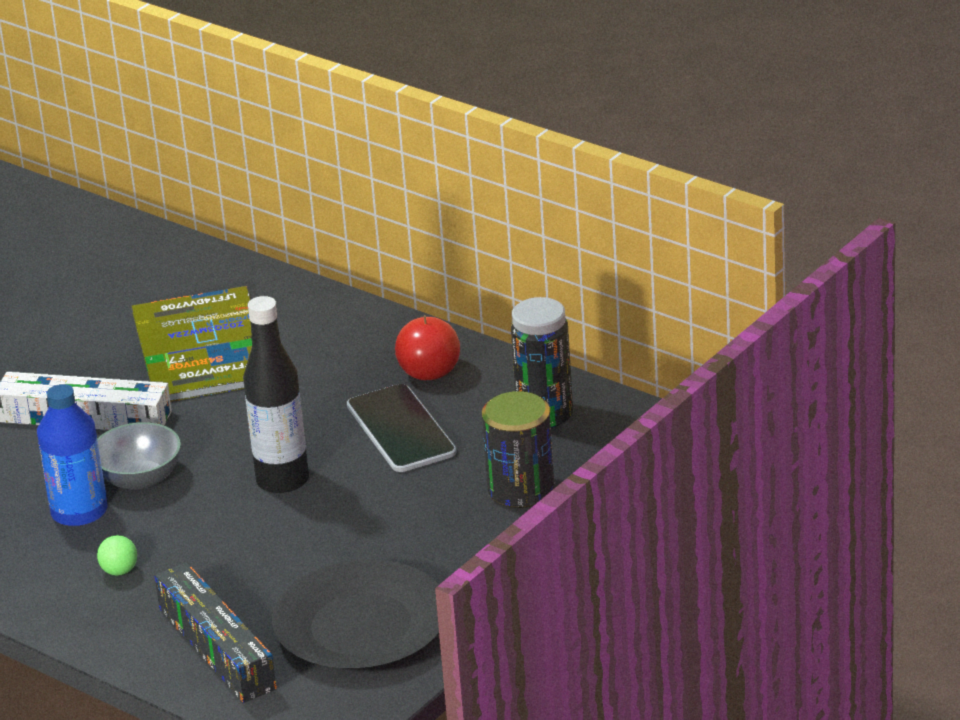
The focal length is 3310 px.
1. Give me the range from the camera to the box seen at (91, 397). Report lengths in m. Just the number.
3.80
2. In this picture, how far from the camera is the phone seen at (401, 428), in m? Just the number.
3.77
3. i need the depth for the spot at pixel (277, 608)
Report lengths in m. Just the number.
3.48
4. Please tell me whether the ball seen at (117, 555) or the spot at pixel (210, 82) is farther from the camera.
spot at pixel (210, 82)
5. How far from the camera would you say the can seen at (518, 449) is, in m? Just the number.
3.59
